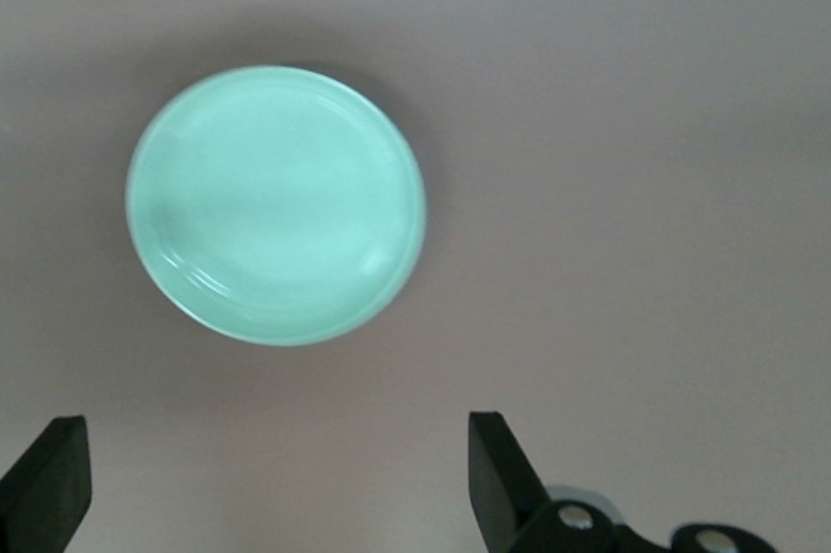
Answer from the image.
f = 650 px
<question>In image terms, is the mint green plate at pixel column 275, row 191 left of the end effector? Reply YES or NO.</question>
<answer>YES</answer>
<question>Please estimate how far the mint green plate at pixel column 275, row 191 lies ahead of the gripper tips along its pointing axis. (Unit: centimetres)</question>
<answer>29.2 cm</answer>
